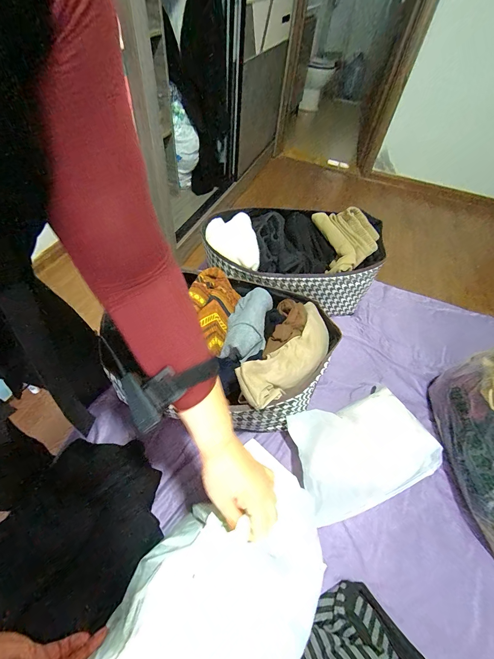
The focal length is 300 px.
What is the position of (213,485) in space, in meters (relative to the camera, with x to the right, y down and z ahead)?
(-0.039, 0.180, 0.343)

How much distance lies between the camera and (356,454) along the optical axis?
1.964 ft

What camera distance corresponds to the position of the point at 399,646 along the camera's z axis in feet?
1.543

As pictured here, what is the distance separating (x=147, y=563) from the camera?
373 millimetres

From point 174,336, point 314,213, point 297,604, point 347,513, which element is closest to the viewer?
point 174,336

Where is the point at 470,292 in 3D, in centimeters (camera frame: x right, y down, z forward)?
(148.4, -24.8, 196.6)

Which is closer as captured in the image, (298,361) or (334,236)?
(298,361)

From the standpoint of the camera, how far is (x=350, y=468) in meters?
0.580

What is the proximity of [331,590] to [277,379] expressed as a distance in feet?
1.209

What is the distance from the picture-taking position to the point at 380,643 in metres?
0.473

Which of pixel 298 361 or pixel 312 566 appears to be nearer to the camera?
pixel 312 566

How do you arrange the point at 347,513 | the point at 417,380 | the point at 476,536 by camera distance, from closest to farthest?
the point at 347,513, the point at 476,536, the point at 417,380

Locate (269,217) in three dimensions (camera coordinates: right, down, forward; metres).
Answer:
(0.060, -0.304, 0.807)

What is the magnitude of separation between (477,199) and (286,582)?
7.829 ft

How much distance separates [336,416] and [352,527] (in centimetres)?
20.4

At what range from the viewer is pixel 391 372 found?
2.594 feet

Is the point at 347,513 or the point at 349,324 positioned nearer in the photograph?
the point at 347,513

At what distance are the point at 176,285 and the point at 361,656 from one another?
618mm

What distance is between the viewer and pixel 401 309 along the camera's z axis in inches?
37.58

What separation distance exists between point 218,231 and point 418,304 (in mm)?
687

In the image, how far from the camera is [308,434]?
60.7 cm

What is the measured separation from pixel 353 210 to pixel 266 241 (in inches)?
10.59

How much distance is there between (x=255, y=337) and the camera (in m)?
0.611
